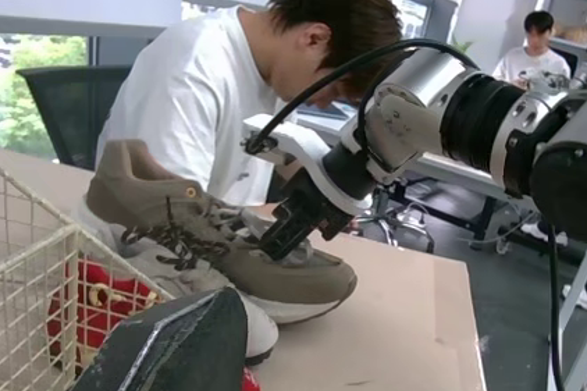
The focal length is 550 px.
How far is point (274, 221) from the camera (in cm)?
46.9
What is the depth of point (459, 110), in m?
0.342
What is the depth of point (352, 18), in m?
0.857
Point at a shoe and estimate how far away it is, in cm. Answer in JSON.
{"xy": [164, 208], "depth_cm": 43.2}
